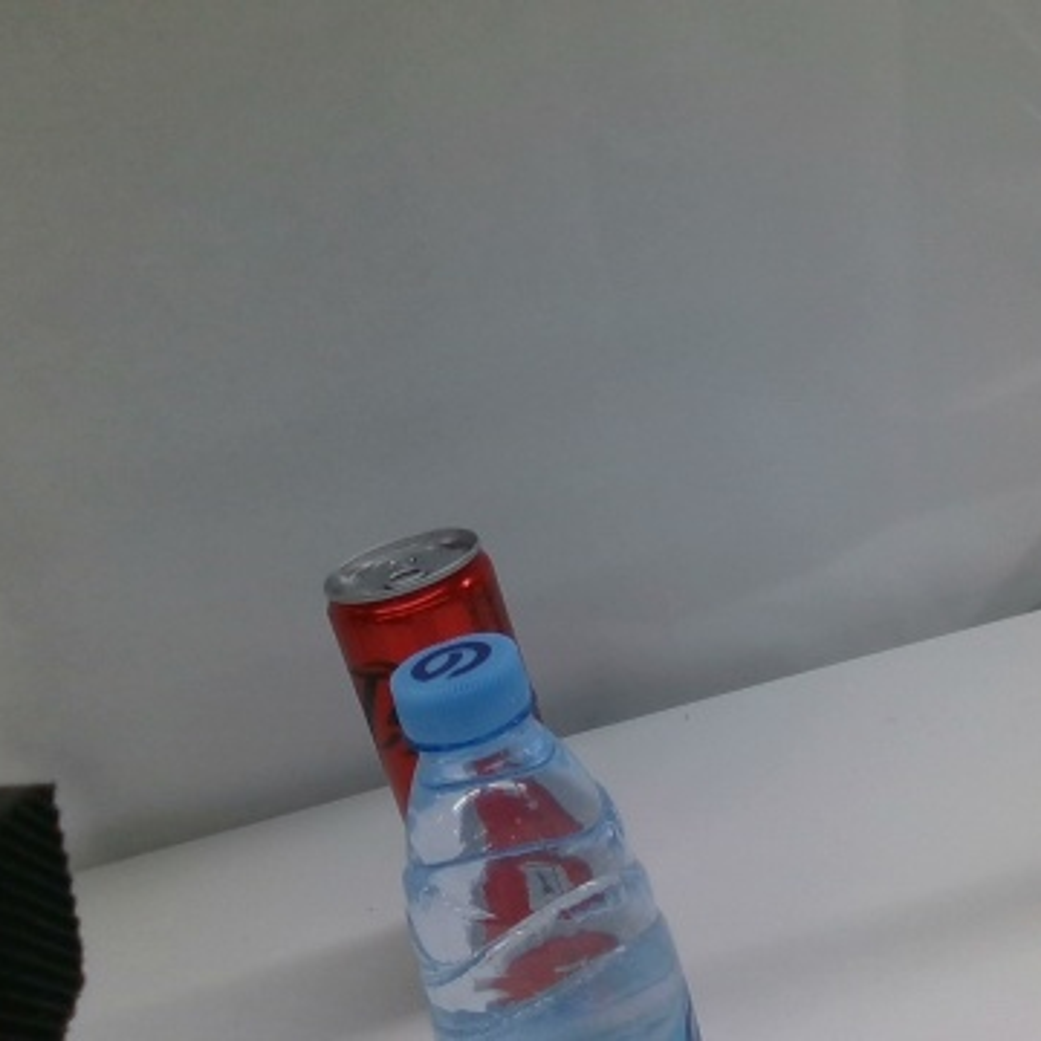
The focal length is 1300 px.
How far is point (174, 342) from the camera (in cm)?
56.9
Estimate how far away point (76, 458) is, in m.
0.580
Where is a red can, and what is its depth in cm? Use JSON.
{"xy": [412, 594], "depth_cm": 41.5}
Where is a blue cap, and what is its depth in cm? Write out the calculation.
Location: (458, 683)
Edge pixels: (397, 712), (523, 670)
Apparent size = sqrt((523 - 397)**2 + (712 - 670)**2) = 133 px
True size ~ 3.0 cm
Distance from the camera = focal length * true size / apparent size = 1300 * 3.0 / 133 = 29.3 cm
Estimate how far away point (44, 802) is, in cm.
11.7
